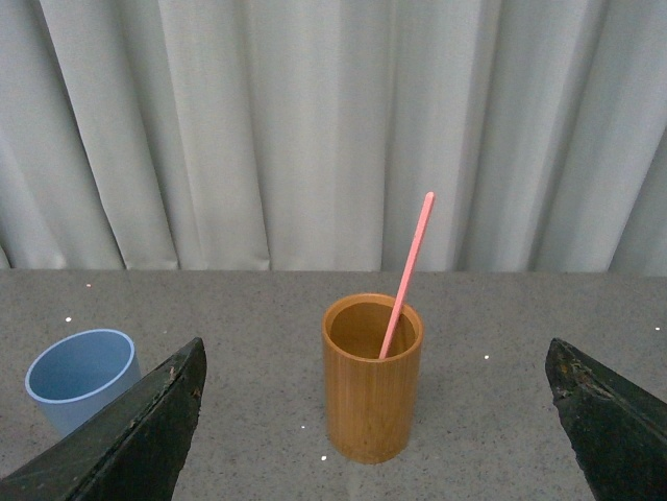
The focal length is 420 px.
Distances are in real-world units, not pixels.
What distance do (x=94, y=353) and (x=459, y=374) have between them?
36.3 centimetres

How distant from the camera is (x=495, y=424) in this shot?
40.2 cm

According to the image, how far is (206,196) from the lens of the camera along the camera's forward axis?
1.848 feet

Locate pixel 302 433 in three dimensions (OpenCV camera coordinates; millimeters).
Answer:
(-30, 170, 395)

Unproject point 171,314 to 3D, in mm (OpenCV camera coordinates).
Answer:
(-214, 78, 547)

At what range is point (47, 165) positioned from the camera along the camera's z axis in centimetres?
54.9

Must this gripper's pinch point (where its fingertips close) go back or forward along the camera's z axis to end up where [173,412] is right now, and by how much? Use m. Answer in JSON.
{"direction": "back", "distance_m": 0.018}

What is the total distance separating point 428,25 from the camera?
490mm

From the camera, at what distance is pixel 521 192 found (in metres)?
0.585

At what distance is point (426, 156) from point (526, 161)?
136mm

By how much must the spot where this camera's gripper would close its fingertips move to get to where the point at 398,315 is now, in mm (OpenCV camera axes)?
(47, 28, 250)

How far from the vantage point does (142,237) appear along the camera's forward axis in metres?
0.603

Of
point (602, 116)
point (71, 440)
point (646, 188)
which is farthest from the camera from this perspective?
point (646, 188)

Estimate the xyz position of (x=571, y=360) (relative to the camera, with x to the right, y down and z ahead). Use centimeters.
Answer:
(5.2, 2.3, 9.0)

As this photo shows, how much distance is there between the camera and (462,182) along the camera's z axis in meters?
0.573

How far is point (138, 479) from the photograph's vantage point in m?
0.072

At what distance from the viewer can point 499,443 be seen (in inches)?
15.14

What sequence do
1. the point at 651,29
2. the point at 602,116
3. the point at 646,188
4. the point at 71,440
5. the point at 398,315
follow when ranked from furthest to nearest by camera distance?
the point at 646,188, the point at 602,116, the point at 651,29, the point at 398,315, the point at 71,440

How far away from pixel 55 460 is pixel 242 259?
1.888ft

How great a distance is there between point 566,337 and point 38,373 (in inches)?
21.64

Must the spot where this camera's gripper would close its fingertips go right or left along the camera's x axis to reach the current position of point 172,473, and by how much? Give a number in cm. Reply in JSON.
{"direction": "left", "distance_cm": 4.1}

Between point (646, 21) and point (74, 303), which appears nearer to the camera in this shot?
point (646, 21)

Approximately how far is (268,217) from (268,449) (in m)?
0.334

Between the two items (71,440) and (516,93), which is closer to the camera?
(71,440)

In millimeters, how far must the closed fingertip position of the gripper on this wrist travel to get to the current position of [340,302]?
257

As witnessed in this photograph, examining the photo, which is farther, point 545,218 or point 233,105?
point 545,218

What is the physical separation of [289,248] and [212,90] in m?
0.251
